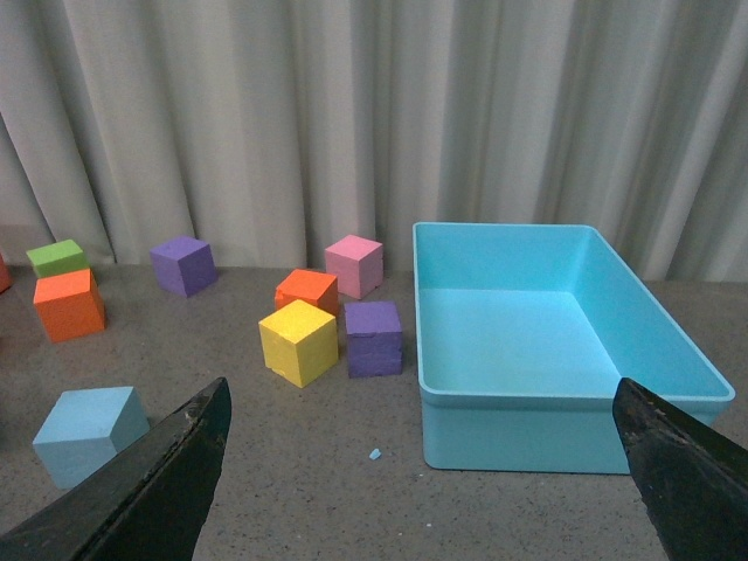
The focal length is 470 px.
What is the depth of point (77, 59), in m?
0.598
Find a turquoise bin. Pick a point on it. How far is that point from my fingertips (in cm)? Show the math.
Where the fingertips would meet: at (411, 390), depth ≈ 10.0 cm
Turquoise bin: at (533, 316), depth ≈ 60.8 cm
Forward = object depth - fingertip depth = 60.8 - 10.0 = 50.8 cm
Right of the fingertips ≈ 20.0 cm
Down from the fingertips ≈ 1.7 cm
Total distance = √(forward² + right² + down²) = √(50.8² + 20.0² + 1.7²) = 54.6 cm
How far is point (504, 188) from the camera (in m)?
0.691
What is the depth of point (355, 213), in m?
0.685
